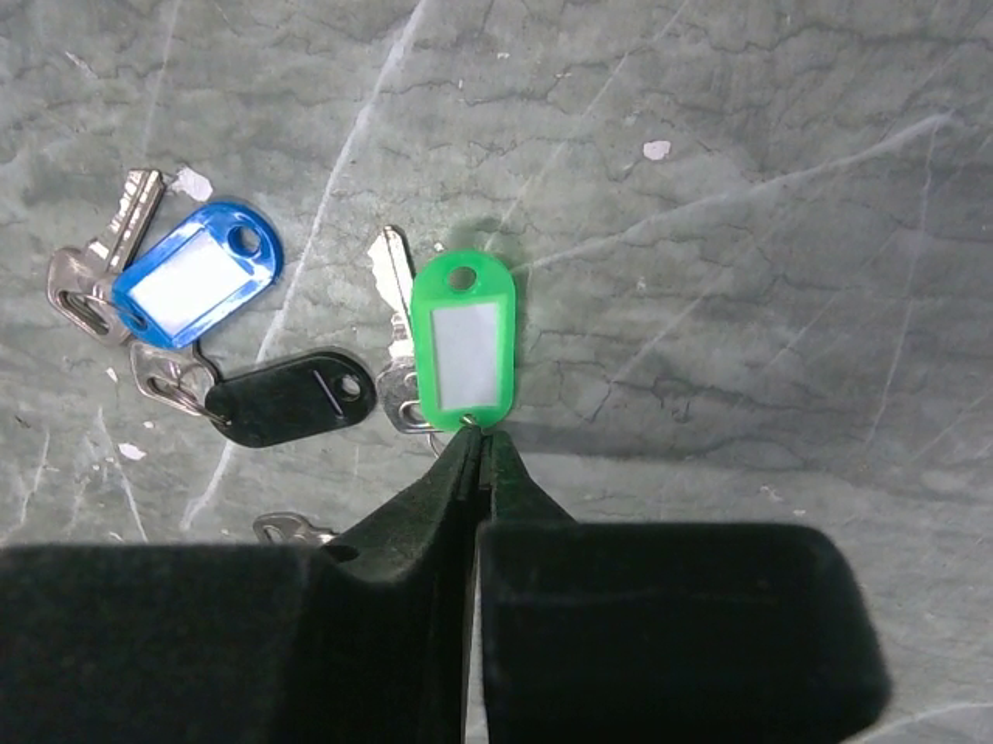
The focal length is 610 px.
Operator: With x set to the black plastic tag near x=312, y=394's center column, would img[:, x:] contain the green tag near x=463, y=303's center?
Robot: Yes.
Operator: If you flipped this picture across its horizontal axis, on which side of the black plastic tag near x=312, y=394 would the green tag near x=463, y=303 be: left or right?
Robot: Right.
